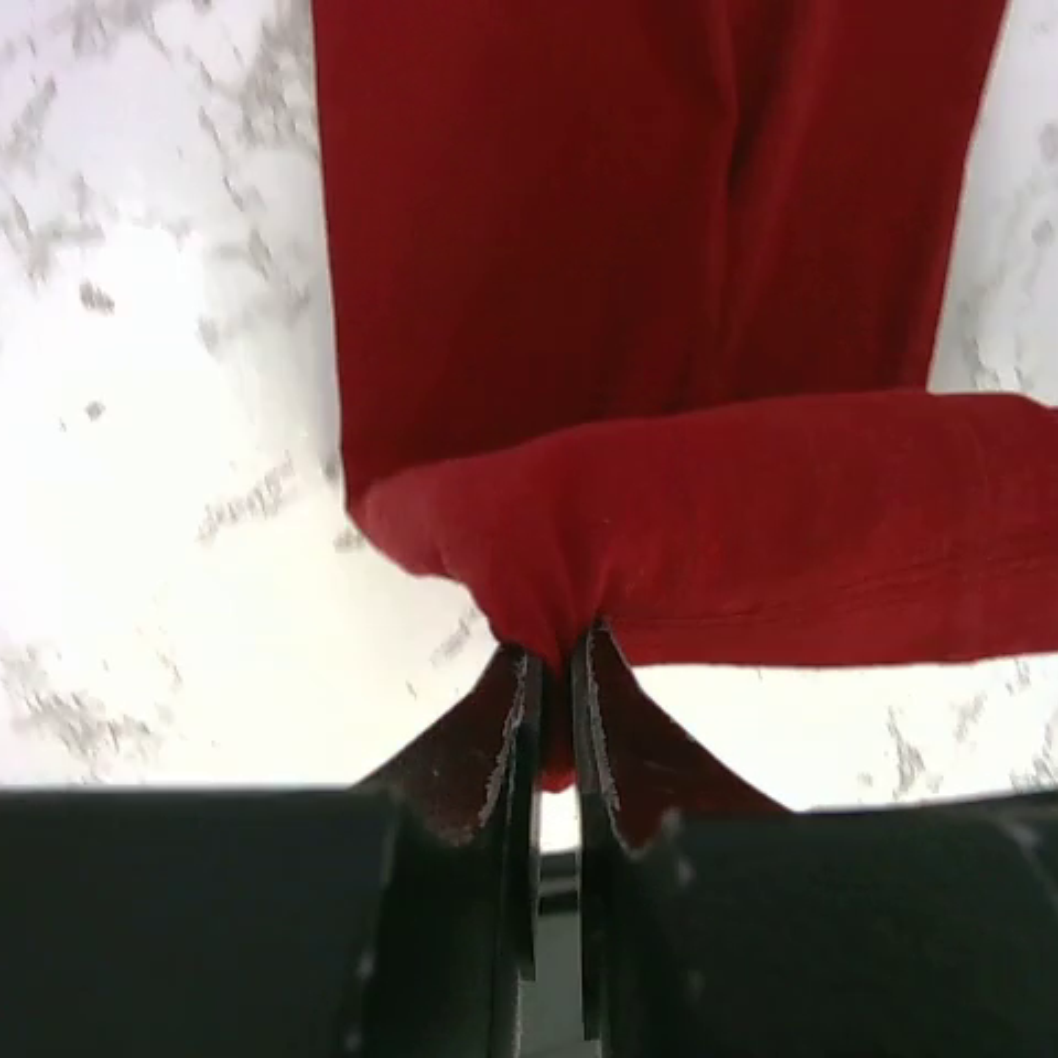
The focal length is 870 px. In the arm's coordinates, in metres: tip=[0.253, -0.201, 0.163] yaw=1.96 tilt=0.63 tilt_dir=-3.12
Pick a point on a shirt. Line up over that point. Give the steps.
Shirt: pixel (622, 221)
Where the gripper would land: (456, 471)
Gap right in the image ≈ 0.055 m
Gap up in the image ≈ 0.076 m
Image right, in the arm's axes = (cos(yaw), sin(yaw)) = (cos(1.96), sin(1.96)) = (-0.379, 0.925)
Image up, in the arm's axes = (-sin(yaw), cos(yaw)) = (-0.925, -0.379)
Move = gap right · image right + gap up · image up = 0.055 · (-0.379, 0.925) + 0.076 · (-0.925, -0.379) = (-0.091, 0.022) m
Target = tip + move = (0.253, -0.201) + (-0.091, 0.022) = (0.162, -0.179) m
Distance to move = √((-0.091)² + 0.022²) = 0.094 m
Lined up before the move (within 0.02 m)? 0.094 ≥ 0.02, so no
